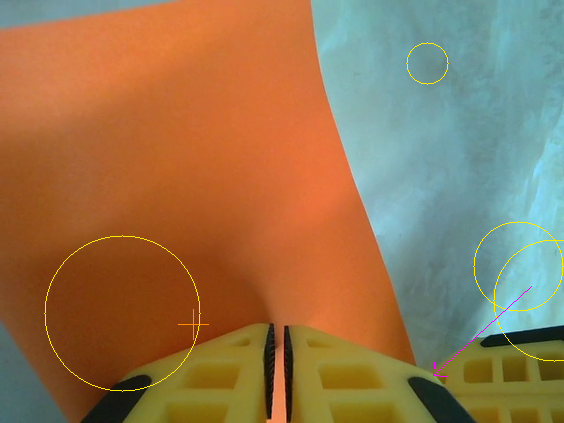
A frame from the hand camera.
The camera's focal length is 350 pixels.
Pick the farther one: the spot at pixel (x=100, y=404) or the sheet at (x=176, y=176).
the sheet at (x=176, y=176)
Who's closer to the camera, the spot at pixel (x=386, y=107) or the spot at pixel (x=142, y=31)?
the spot at pixel (x=142, y=31)
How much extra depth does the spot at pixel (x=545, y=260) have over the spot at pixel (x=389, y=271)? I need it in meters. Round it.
roughly 0.10 meters
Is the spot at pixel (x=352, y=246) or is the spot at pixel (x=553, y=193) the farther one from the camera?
the spot at pixel (x=553, y=193)
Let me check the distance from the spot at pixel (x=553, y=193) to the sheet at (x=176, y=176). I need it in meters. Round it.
roughly 0.26 meters
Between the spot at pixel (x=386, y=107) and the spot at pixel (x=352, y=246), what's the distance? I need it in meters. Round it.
roughly 0.05 meters
